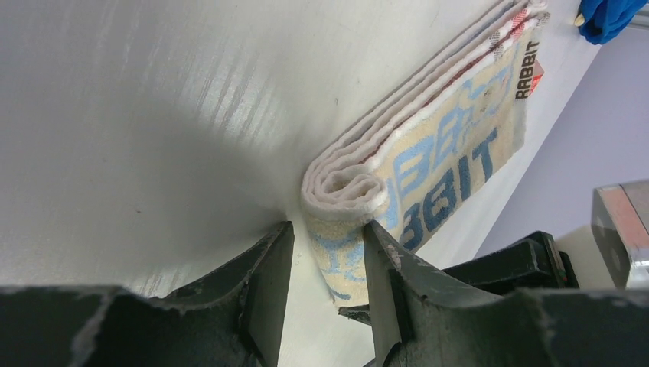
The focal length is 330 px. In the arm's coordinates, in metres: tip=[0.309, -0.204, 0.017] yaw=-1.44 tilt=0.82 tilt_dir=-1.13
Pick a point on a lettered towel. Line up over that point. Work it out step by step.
Lettered towel: pixel (404, 167)
Where the gripper would land: (325, 225)
Error right in the picture ≈ 0.057 m
Error up in the picture ≈ 0.005 m
Picture right, in the arm's axes = (cos(yaw), sin(yaw)) = (cos(-1.44), sin(-1.44)) = (0.130, -0.991)
Picture up, in the arm's axes = (-sin(yaw), cos(yaw)) = (0.991, 0.130)
Move = error right · picture right + error up · picture up = 0.057 · (0.130, -0.991) + 0.005 · (0.991, 0.130) = (0.012, -0.056) m
New position = tip + move = (0.309, -0.204) + (0.012, -0.056) = (0.321, -0.260) m
Length of the move = √(0.012² + (-0.056)²) = 0.057 m
Lined up before moving (within 0.02 m)? 0.057 ≥ 0.02, so no
